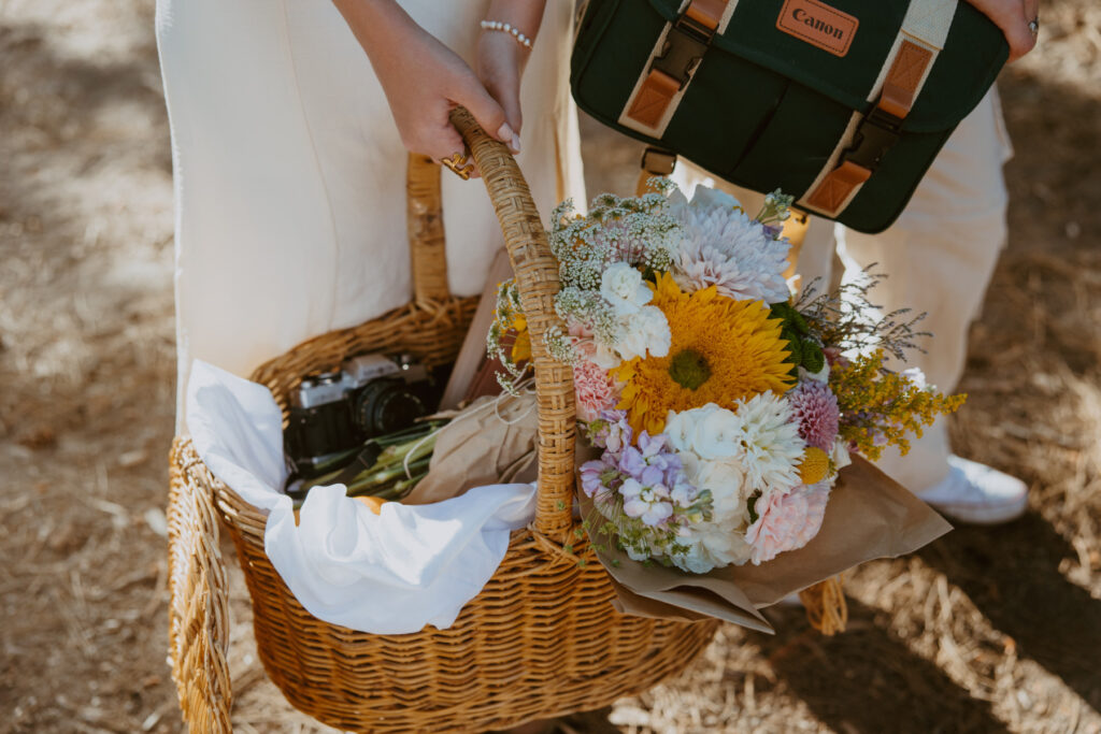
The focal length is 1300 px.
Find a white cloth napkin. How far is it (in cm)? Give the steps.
Position in the image: (342, 529)
Edge pixels: (187, 426), (474, 594)
Size in the image = √((474 - 187)² + (594 - 426)²) = 333 px
Physical size ≈ 24.6 cm
Distance from the camera = focal length · physical size / size in the image = 1300 · 24.6 / 333 = 96.0 cm
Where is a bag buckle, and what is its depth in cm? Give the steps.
Position in the image: (684, 48)
Edge pixels: (670, 76), (698, 20)
Size in the image = √((698 - 670)² + (76 - 20)²) = 63 px
Physical size ≈ 4.9 cm
Distance from the camera = focal length · physical size / size in the image = 1300 · 4.9 / 63 = 101.1 cm
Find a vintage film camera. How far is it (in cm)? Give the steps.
Position in the image: (354, 408)
Edge pixels: (285, 444), (427, 371)
Size in the image = √((427 - 285)² + (444 - 371)²) = 160 px
Physical size ≈ 15.3 cm
Distance from the camera = focal length · physical size / size in the image = 1300 · 15.3 / 160 = 124.3 cm
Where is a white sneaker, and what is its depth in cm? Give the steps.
Position in the image: (976, 494)
Edge pixels: (918, 492), (1027, 500)
Size in the image = √((1027 - 918)² + (500 - 492)²) = 109 px
Physical size ≈ 12.4 cm
Distance from the camera = focal length · physical size / size in the image = 1300 · 12.4 / 109 = 147.9 cm
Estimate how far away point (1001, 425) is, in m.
1.603
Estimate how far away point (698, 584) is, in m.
0.915
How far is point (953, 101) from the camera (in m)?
1.032
